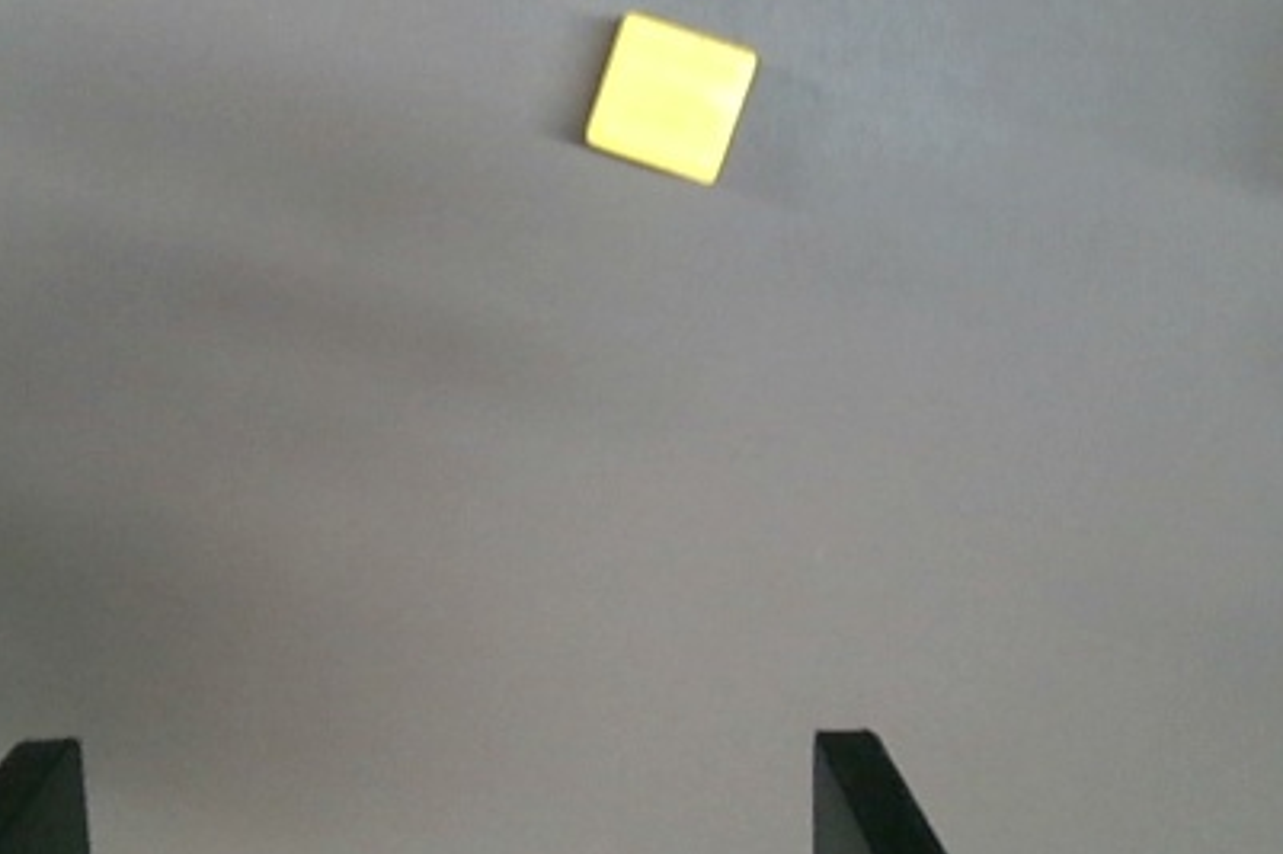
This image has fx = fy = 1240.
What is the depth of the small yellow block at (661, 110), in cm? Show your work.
Physical size: about 5.3 cm
Edge pixels: (643, 168), (690, 25)
Size in the image = sqrt((690 - 643)^2 + (168 - 25)^2) = 151 px
Depth = focal length * physical size / size in the image = 1240 * 5.3 / 151 = 43.5 cm
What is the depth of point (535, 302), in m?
0.51
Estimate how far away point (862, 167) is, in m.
0.49
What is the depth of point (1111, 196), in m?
0.49
